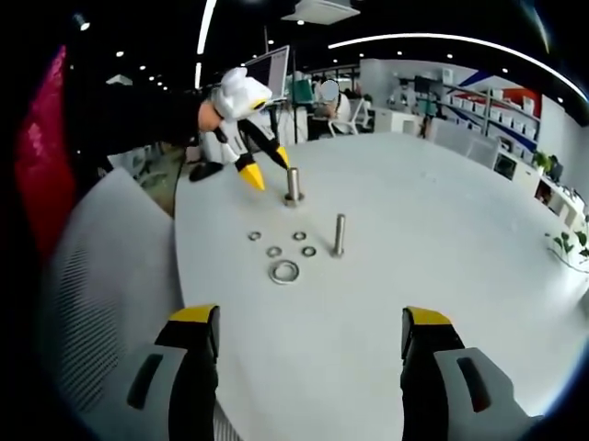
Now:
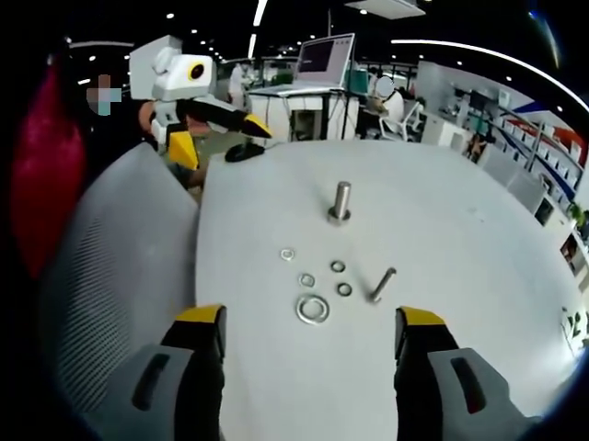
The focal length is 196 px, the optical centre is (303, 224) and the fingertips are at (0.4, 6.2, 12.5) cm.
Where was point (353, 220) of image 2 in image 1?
[308, 200]
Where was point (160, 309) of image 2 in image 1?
[148, 308]
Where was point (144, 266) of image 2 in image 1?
[129, 277]
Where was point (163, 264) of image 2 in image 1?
[147, 273]
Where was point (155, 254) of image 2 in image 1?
[139, 266]
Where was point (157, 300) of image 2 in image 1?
[144, 302]
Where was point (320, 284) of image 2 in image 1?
[287, 252]
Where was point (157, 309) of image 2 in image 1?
[145, 309]
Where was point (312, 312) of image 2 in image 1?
[284, 274]
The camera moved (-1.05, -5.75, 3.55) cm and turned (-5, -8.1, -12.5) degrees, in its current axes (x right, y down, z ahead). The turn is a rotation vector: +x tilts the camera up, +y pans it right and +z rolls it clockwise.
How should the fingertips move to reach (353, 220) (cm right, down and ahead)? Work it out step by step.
Match in image 1: (308, 200)
Lens distortion: small
Corrected for the turn = (308, 200) rotated by (5, 8.1, 12.5) degrees = (343, 187)
Shift in y = 187 - 220 = -33 px
Pixels from centre = 187 - 224 = -37 px
Depth = (focal length * move down - pixels from centre * move ahead) / shift = (196 * (-5.75) - (-37) * 3.55) / (-33) = (-1127 - (-131.35)) / (-33) = -995.65 / (-33) = 30.2 cm
Right of the camera ≈ 8.0 cm
Down from the camera ≈ -0.5 cm
Offset = (right, down, depth) - fingertips = (8.0, -0.5, 30.2) - (0.4, 6.2, 12.5) = (7.6, -6.7, 17.7) cm
Between the fingers? no
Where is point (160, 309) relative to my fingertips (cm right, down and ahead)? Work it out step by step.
Match in image 1: (148, 308)
Lens distortion: too large to triangulate
Estimated depth ≈ 17.1 cm
Right of the camera ≈ -17.1 cm
Down from the camera ≈ 10.2 cm
Offset = (right, down, depth) - fingertips = (-17.1, 10.2, 17.1) - (0.4, 6.2, 12.5) = (-17.5, 4.0, 4.6) cm
Between the fingers? no
